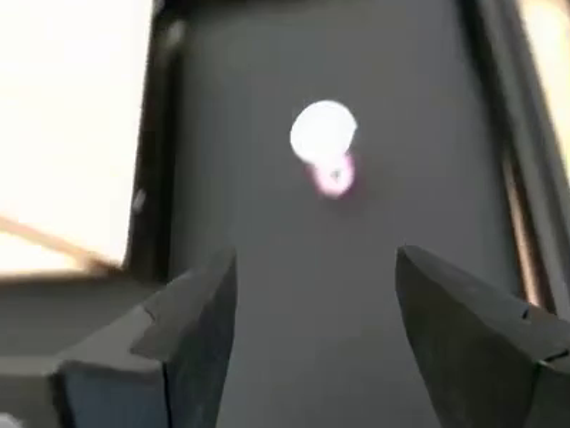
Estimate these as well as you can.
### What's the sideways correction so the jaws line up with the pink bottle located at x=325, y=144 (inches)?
right by 0.5 inches

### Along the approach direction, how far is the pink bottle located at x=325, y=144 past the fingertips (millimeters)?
about 106 millimeters

